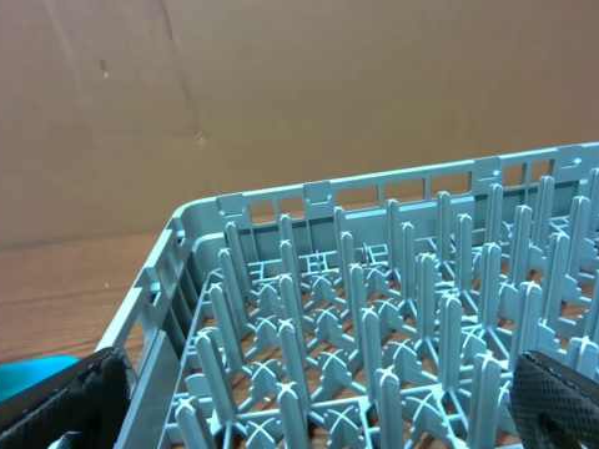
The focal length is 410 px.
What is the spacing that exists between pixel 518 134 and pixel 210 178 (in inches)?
18.32

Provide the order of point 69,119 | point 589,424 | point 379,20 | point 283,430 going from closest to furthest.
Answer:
point 589,424, point 283,430, point 379,20, point 69,119

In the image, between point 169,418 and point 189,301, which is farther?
point 189,301

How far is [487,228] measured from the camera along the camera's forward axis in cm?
43.8

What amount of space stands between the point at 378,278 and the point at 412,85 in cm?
29.7

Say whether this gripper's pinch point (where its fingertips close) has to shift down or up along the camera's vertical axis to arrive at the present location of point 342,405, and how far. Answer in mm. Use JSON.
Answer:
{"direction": "down", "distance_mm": 89}

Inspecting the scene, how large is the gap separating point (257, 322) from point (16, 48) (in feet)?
1.595

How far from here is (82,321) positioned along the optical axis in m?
0.452

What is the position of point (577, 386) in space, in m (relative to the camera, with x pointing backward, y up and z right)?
(-0.072, -0.030, 0.051)

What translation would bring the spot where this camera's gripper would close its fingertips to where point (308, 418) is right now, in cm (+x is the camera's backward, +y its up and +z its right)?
(-18.1, -9.8, 0.2)

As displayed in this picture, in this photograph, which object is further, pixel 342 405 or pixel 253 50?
pixel 253 50

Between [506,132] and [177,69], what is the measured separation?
47.7 cm

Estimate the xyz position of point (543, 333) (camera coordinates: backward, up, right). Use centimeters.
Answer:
(-27.5, -7.7, 17.2)

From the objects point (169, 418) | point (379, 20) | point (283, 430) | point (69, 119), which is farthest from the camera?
point (69, 119)

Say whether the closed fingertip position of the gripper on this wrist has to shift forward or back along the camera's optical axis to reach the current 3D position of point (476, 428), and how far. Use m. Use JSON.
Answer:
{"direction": "forward", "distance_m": 0.133}

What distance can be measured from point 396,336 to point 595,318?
5.90 inches

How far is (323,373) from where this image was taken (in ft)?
1.030

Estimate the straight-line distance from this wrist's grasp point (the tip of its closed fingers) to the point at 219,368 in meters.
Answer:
0.191

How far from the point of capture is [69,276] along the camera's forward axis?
1.809 ft

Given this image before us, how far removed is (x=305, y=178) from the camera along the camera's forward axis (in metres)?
0.615

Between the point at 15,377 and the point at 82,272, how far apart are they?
20.3 centimetres

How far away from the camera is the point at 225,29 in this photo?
1.736ft

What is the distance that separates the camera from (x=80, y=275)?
21.66 inches

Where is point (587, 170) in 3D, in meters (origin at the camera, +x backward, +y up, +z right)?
(-0.433, 0.060, 0.321)

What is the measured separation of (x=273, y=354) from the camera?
35.9 cm

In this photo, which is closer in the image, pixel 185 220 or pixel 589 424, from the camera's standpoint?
pixel 589 424

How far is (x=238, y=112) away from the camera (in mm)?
574
